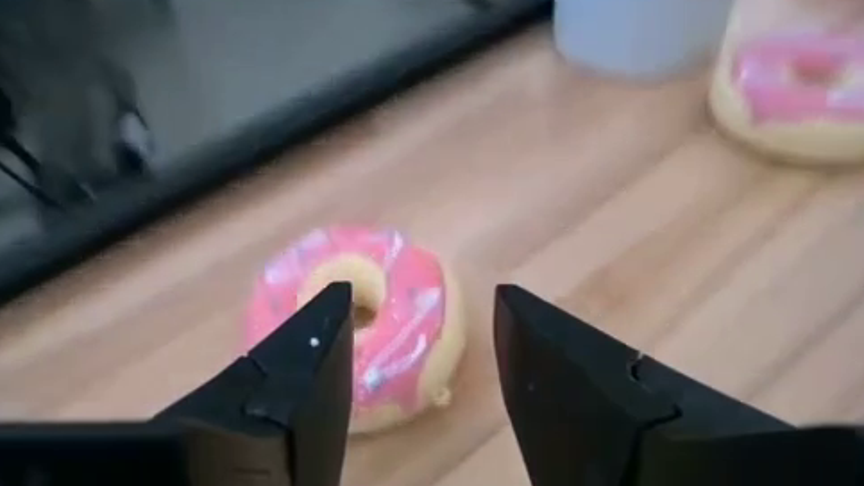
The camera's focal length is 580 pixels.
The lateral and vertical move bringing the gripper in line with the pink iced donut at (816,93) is 7.1 inches to the right and 0.8 inches up.
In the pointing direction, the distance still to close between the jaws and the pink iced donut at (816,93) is 6.1 inches.
